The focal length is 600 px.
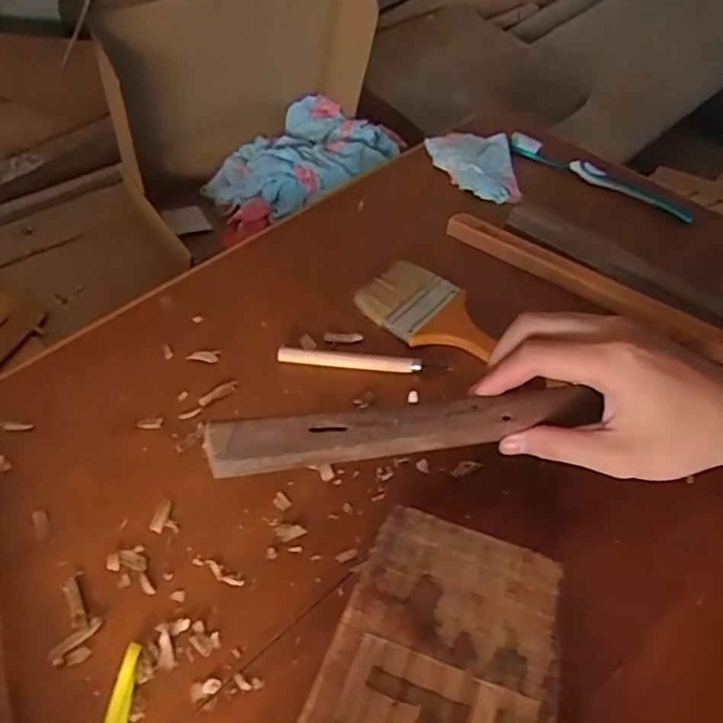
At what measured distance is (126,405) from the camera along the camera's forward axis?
1.428ft

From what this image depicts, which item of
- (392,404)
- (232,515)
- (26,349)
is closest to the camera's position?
(232,515)

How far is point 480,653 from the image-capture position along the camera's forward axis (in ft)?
0.96

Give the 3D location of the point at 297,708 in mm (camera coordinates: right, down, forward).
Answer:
(-34, 182, 316)

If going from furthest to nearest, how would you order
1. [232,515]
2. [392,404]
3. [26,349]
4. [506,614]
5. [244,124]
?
[244,124] > [26,349] > [392,404] > [232,515] > [506,614]

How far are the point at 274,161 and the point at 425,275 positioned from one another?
34.6 centimetres

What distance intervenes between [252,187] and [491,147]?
0.994ft

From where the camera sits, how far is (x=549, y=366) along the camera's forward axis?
0.32m

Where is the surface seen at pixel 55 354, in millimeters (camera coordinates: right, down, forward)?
(-234, -6, 460)

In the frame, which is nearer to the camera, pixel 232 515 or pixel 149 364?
pixel 232 515

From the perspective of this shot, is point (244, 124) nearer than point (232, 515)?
No

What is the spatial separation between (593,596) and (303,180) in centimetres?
55.2

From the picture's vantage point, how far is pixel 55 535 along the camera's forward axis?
14.83 inches

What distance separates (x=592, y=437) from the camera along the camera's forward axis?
0.33m

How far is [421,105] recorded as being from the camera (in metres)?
0.94

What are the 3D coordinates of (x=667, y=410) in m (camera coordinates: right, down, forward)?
(0.154, 0.025, 0.304)

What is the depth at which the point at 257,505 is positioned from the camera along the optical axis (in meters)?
0.39

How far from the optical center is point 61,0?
0.86 metres

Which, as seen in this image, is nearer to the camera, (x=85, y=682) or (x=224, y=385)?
(x=85, y=682)

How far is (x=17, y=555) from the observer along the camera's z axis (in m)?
0.37

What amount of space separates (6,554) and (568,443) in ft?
1.12

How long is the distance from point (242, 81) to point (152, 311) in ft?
1.39

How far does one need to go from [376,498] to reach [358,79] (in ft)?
1.86
